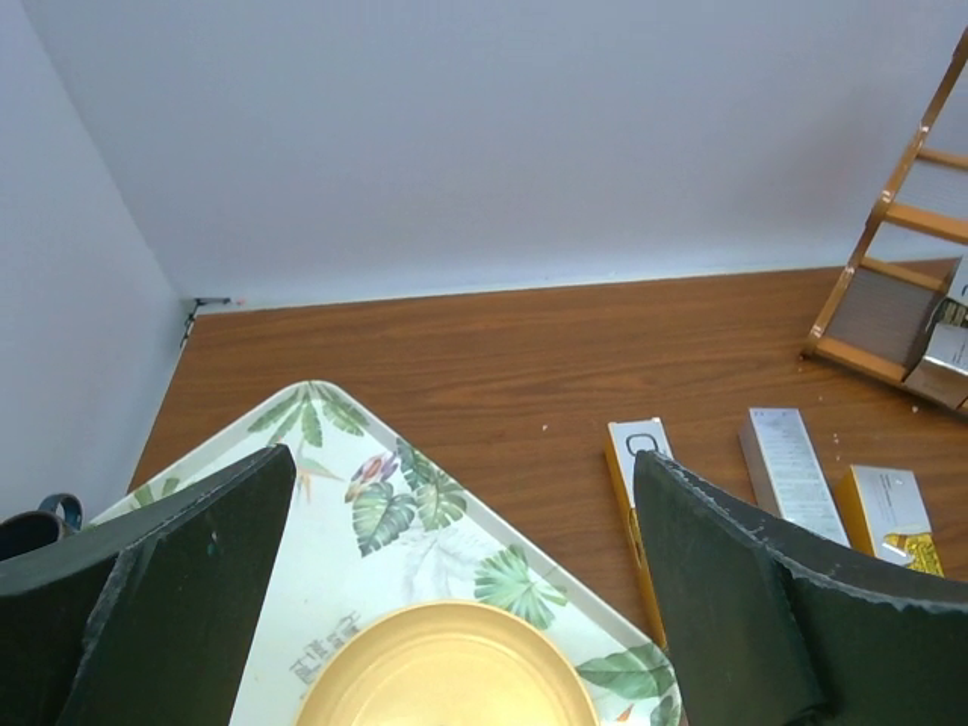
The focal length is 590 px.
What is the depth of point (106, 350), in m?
0.58
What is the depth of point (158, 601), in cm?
8.8
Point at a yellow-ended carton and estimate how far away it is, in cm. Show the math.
Pixel: (879, 499)
Opposite edges: (849, 537), (926, 511)
Apparent size = sqrt((926 - 849)^2 + (537 - 511)^2) = 81 px
Actual size ≈ 5.9 cm
Depth = focal length * actual size / apparent size = 590 * 5.9 / 81 = 43.0 cm
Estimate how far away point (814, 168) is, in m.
0.66
